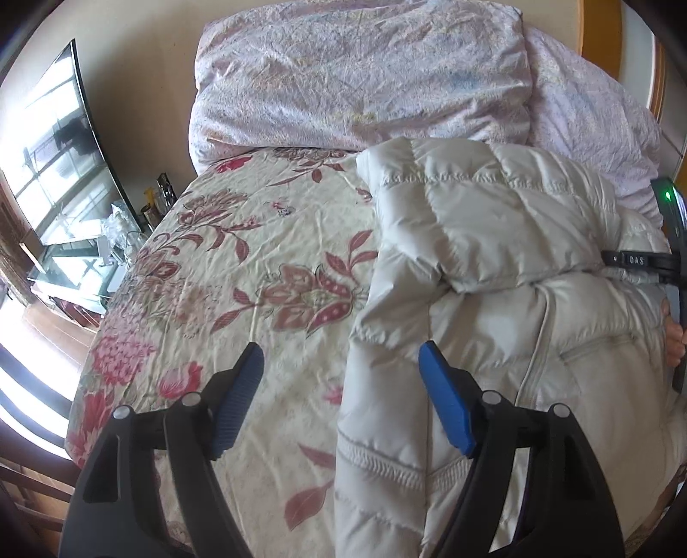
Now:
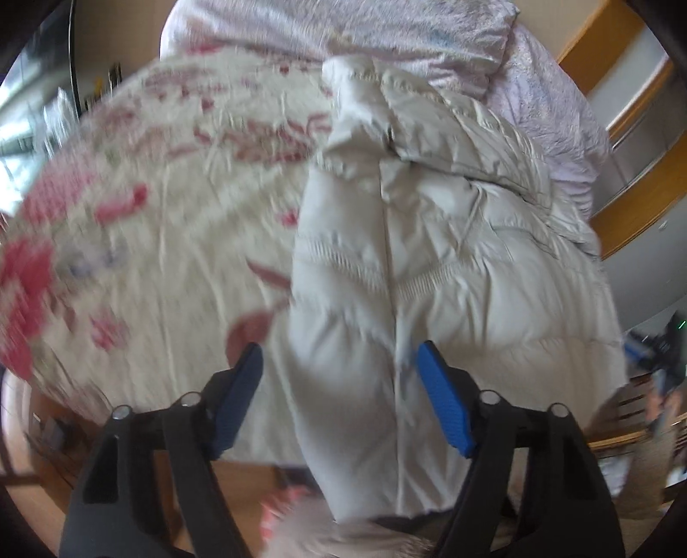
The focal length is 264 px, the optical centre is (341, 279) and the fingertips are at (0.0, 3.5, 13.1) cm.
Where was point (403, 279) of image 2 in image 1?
[443, 467]
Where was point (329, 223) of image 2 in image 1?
[366, 428]
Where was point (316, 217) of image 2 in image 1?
[353, 420]
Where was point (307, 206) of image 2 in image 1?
[346, 403]
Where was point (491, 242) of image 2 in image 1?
[557, 379]
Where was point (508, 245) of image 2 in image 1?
[576, 374]
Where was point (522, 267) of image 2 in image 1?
[589, 400]
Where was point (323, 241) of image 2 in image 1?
[360, 446]
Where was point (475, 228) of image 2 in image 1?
[539, 365]
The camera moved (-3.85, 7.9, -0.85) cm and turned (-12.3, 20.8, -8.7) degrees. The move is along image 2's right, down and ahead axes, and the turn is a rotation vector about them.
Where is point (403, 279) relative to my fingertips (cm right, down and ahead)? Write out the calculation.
In image 1: (443, 467)
Lens distortion: too large to triangulate
Estimated depth ≈ 14.4 cm
Right of the camera = (x − centre x) × depth / focal length = (403 − 341) × 14.4 / 264 = 3.4 cm
Down from the camera = (y − centre y) × depth / focal length = (279 − 279) × 14.4 / 264 = 0.0 cm
Offset = (right, down, depth) − fingertips = (3.4, 0.0, 14.4) − (0.0, 3.5, 13.1) = (3.4, -3.5, 1.3) cm
Is that point where the fingertips would close? no
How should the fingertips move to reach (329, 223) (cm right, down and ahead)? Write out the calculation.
In image 1: (366, 428)
Lens distortion: too large to triangulate
Estimated depth ≈ 14.4 cm
Right of the camera = (x − centre x) × depth / focal length = (329 − 341) × 14.4 / 264 = -0.7 cm
Down from the camera = (y − centre y) × depth / focal length = (223 − 279) × 14.4 / 264 = -3.1 cm
Offset = (right, down, depth) − fingertips = (-0.7, -3.1, 14.4) − (0.0, 3.5, 13.1) = (-0.7, -6.6, 1.3) cm
Is that point where the fingertips would close? no
